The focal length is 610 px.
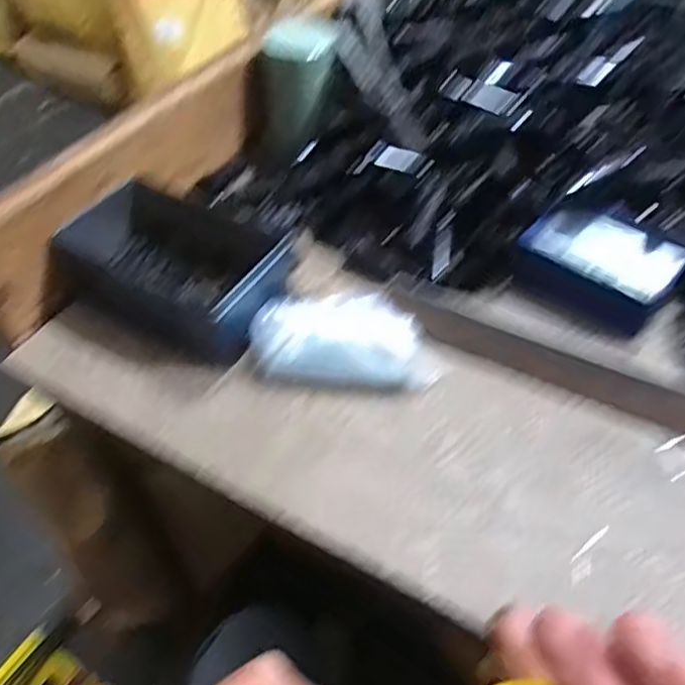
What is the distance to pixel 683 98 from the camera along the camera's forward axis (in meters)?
0.50

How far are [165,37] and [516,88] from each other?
5.189 feet

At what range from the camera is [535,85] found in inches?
20.35

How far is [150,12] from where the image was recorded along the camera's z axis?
1748mm

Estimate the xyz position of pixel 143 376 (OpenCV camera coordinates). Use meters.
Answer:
(-0.141, 0.024, 0.435)

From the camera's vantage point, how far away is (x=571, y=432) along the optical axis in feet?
1.35

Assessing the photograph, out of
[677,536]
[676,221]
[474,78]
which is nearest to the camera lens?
[677,536]

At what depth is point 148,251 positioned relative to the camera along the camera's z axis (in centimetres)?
49.8

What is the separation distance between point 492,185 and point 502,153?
0.03 metres

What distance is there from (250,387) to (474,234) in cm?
21.9

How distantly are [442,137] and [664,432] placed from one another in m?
0.29

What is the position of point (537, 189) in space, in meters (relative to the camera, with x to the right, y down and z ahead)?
(0.158, -0.124, 0.495)

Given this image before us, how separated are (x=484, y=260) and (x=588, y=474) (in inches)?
7.29

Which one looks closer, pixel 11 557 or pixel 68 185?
pixel 68 185

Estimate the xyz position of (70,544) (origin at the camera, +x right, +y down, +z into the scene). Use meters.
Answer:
(-0.277, 0.205, 0.622)

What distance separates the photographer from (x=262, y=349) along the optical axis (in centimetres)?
42.4

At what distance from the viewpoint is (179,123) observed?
50.3 cm

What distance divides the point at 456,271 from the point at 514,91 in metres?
0.17

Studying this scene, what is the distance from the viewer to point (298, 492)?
375 mm

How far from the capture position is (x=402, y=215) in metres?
0.51

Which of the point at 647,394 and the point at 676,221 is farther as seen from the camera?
the point at 676,221

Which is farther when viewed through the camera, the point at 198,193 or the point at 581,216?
the point at 198,193

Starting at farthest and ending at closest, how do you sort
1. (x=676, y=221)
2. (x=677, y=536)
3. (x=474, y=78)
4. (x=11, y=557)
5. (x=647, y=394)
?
(x=11, y=557) > (x=474, y=78) > (x=676, y=221) > (x=647, y=394) > (x=677, y=536)
